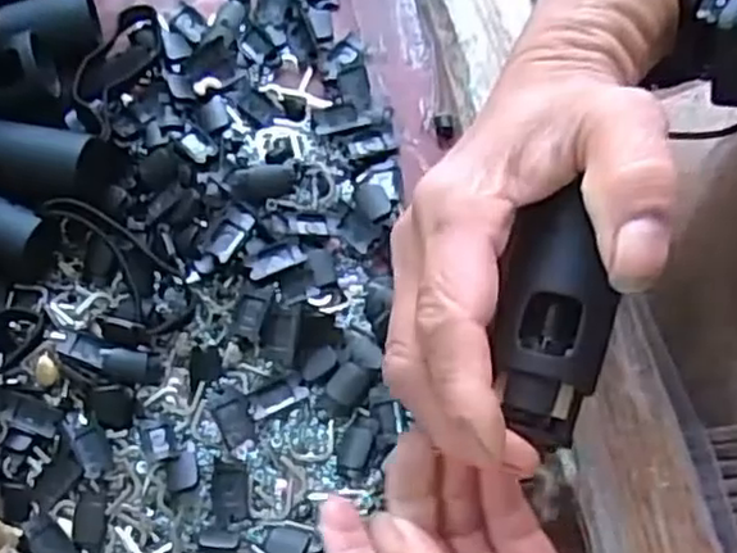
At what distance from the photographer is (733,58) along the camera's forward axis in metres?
0.29

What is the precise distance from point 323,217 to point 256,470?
11.0cm

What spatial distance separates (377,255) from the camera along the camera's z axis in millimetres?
357

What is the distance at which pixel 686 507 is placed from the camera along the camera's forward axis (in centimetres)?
30.8

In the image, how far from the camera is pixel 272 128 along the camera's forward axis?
37.8 centimetres

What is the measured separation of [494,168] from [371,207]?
13.4 cm

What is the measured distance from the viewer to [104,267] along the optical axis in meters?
0.35

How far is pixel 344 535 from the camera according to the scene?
276 mm

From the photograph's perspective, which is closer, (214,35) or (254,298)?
(254,298)

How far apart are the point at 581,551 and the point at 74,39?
316 mm

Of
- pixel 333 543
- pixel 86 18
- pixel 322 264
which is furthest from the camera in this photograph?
pixel 86 18

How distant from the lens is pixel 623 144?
0.21 m

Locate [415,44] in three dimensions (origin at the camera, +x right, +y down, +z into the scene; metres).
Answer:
(0.020, -0.105, 0.401)

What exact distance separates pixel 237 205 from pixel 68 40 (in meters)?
0.13

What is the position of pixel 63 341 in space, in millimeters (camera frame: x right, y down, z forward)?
(-129, 27, 332)

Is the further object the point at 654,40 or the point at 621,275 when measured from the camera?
the point at 654,40

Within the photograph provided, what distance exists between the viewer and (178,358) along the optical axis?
0.34 m

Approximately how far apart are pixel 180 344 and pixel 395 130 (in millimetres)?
136

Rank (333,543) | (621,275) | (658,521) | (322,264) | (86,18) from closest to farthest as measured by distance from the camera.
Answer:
(621,275), (333,543), (658,521), (322,264), (86,18)

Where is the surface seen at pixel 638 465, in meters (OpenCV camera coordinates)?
(0.098, 0.070, 0.315)

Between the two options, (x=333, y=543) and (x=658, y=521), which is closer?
(x=333, y=543)

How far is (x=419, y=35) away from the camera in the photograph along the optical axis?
0.40 metres

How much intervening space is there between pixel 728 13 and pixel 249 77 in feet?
0.65
